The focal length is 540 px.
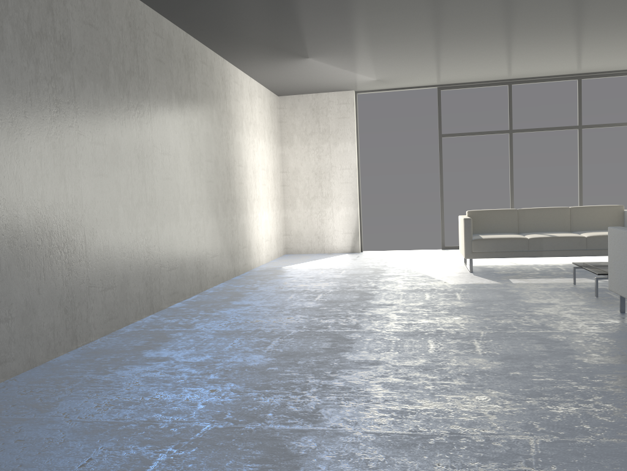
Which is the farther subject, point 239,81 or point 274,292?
point 239,81

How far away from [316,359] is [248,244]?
4.01m

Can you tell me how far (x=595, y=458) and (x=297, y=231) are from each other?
705 centimetres

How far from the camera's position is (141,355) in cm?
319

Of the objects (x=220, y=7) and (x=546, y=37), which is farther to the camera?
(x=546, y=37)

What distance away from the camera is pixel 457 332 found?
3.39 meters

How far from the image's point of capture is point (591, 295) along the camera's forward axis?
4385mm

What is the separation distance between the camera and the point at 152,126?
14.6 ft

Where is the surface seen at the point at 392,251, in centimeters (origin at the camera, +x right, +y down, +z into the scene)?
(122, 25, 843)

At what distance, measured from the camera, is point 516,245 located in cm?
576

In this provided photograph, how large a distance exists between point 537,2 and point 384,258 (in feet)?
12.4

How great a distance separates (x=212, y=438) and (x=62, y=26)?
8.90ft

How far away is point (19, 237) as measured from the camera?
2.95m

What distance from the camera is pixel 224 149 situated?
6101mm

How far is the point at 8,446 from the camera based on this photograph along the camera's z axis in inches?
79.7

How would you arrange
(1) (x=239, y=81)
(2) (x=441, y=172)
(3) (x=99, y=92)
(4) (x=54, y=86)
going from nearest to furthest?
(4) (x=54, y=86), (3) (x=99, y=92), (1) (x=239, y=81), (2) (x=441, y=172)

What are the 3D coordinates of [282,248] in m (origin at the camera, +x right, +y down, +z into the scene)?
(-0.49, 0.21, 8.54)

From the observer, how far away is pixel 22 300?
9.68 feet

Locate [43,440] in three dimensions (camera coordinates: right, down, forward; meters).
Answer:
(-1.03, 0.78, 2.07)

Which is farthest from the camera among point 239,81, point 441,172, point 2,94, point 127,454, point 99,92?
point 441,172

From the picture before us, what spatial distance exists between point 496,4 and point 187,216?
11.0ft

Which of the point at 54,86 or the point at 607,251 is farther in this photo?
the point at 607,251

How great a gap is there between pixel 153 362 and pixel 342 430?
4.64ft
